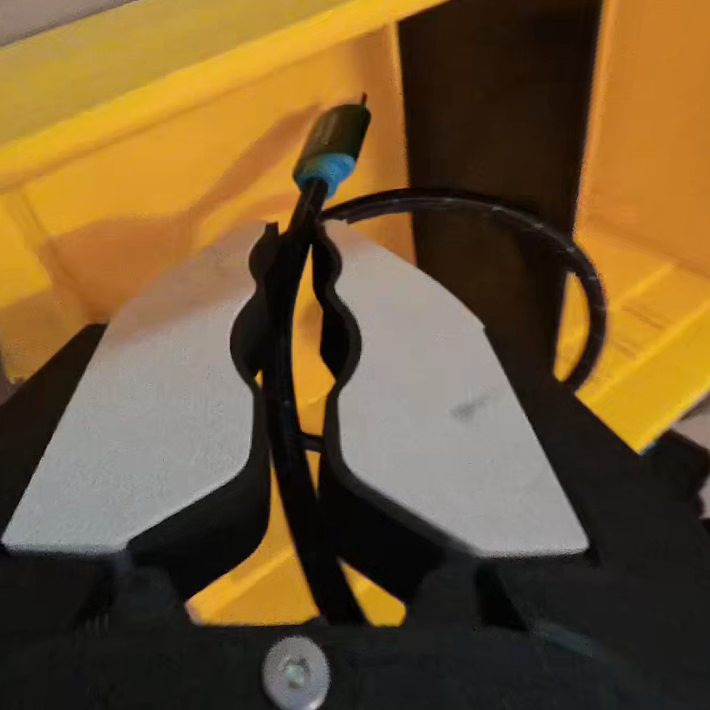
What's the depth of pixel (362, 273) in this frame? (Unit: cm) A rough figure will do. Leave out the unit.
11
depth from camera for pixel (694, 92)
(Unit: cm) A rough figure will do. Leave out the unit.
26
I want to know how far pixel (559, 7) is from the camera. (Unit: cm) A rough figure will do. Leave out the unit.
14
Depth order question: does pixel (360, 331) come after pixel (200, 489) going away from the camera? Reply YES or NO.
YES.
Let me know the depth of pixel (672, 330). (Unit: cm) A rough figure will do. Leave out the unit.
29
